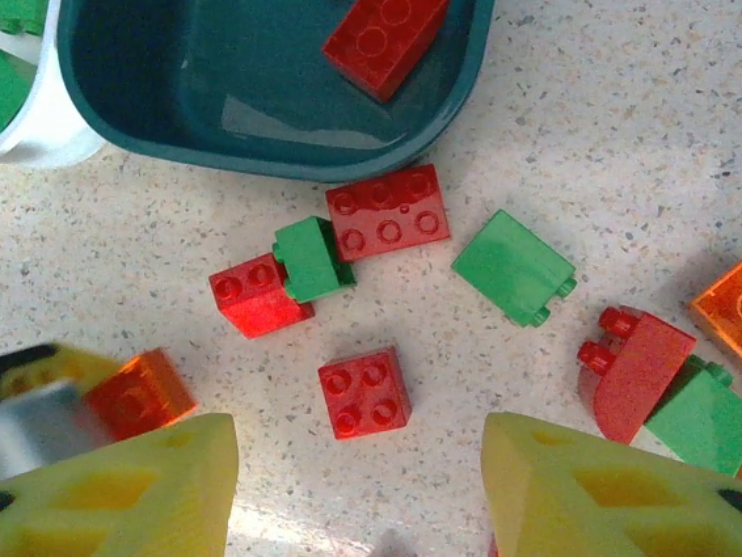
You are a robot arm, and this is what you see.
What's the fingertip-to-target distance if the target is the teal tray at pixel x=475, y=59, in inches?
4.8 in
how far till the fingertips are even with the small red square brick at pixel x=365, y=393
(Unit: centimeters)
9.7 cm
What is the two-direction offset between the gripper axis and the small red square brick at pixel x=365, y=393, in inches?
0.2 in to the right / 3.1 in down
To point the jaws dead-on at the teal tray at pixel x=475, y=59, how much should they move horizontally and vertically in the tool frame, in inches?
1.5 in to the right / 2.1 in up
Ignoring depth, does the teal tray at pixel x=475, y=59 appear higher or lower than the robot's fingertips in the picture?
higher
